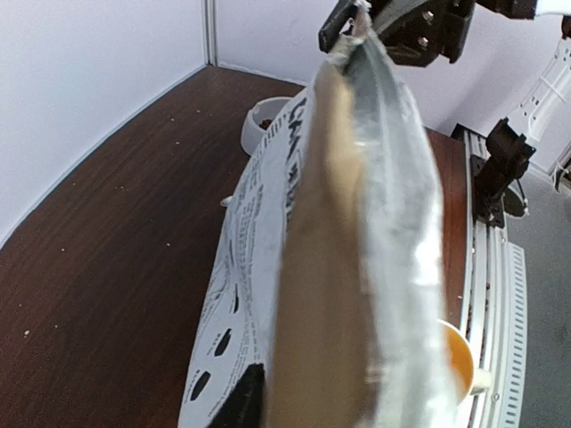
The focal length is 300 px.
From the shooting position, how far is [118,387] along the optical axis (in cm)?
26.9

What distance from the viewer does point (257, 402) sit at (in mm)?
71

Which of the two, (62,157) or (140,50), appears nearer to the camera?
(62,157)

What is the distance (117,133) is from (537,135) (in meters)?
0.790

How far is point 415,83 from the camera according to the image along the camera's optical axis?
632mm

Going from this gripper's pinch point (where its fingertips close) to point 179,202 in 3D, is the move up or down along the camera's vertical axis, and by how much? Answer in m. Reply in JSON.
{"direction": "up", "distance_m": 0.084}

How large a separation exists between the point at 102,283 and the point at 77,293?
42mm

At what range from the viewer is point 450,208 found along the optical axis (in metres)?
0.484

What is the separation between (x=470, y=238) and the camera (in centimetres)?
44.4

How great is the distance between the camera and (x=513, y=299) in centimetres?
37.6

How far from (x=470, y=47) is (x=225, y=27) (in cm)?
62.9

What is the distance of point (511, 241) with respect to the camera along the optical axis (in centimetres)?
44.6

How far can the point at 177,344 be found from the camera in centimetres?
31.1

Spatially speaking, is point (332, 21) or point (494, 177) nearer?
point (332, 21)

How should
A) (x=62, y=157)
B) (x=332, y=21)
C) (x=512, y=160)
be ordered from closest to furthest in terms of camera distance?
(x=332, y=21) < (x=512, y=160) < (x=62, y=157)

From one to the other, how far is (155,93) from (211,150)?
29.6cm

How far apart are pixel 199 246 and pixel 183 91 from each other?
1.489ft

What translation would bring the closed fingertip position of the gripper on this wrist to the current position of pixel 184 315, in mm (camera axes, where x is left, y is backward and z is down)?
(132, -242, 58)

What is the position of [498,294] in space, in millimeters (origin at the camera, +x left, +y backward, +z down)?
(-316, -380, 110)

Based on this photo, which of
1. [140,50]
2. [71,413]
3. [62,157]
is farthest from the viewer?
[140,50]

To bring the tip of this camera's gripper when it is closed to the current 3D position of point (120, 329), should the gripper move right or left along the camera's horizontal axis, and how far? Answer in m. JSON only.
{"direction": "left", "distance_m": 0.212}

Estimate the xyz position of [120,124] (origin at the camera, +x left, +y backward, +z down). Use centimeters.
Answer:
(37.5, -55.7, -21.6)

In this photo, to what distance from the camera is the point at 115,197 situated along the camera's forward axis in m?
0.433

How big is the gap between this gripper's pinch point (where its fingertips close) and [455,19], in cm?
23.8

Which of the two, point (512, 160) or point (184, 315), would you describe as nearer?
point (184, 315)

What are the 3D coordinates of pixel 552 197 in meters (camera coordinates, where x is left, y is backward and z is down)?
(-0.636, -0.543, -0.063)

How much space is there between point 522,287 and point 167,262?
0.550 metres
